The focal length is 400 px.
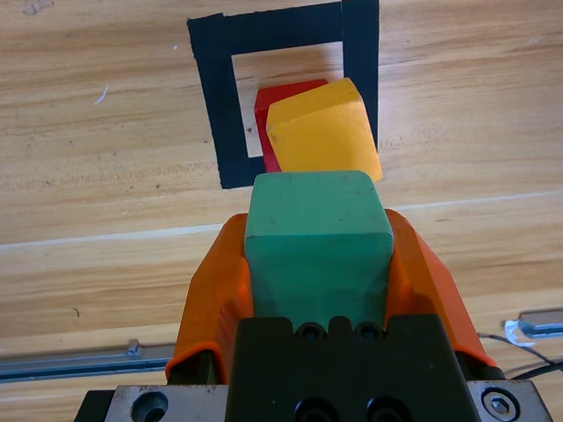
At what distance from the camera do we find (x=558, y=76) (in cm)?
22.3

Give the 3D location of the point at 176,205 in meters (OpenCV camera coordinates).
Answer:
(-0.071, -0.004, 0.268)

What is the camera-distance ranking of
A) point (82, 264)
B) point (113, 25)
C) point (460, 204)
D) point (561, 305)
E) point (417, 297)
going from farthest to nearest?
point (561, 305), point (82, 264), point (460, 204), point (113, 25), point (417, 297)

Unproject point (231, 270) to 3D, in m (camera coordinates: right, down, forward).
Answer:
(-0.013, 0.016, 0.107)

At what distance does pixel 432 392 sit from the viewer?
2.56 inches

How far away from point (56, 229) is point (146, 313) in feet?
0.313

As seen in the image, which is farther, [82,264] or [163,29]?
[82,264]

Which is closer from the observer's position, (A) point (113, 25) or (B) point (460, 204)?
(A) point (113, 25)

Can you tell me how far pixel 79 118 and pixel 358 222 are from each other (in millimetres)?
200

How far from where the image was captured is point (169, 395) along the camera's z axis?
0.252ft

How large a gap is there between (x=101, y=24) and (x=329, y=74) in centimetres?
12.7

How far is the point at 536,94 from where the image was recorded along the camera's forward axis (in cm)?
22.9

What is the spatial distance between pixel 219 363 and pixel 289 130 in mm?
98

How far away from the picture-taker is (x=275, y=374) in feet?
0.228

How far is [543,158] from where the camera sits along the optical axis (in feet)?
0.821

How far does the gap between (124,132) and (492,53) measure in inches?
8.69

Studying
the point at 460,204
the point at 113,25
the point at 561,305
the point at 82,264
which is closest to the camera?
the point at 113,25

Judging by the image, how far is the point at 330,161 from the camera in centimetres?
16.5

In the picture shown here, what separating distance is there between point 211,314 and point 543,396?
424 mm

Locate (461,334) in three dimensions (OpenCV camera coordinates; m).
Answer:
(0.040, 0.028, 0.087)

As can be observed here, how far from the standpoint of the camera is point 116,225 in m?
0.276

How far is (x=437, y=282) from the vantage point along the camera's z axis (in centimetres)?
9.9

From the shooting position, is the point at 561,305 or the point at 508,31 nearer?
the point at 508,31
